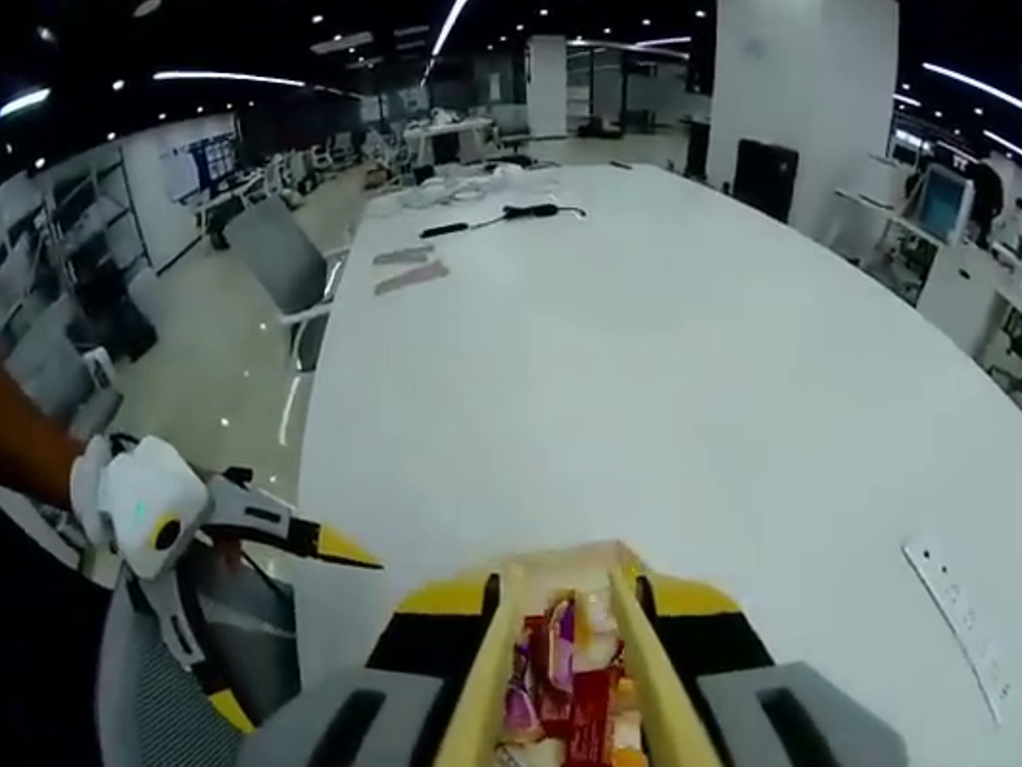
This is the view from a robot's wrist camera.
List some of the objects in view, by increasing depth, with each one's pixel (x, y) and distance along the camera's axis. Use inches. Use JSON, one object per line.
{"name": "purple candy packet", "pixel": [521, 719], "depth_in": 8.0}
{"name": "purple candy packet", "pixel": [561, 619], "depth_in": 10.0}
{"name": "gray office chair", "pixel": [266, 235], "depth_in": 38.9}
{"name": "black chair", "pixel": [765, 175], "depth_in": 82.3}
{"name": "black chair", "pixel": [700, 133], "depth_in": 109.5}
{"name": "black chair", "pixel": [446, 148], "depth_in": 167.4}
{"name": "gray office chair", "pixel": [511, 127], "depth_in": 191.9}

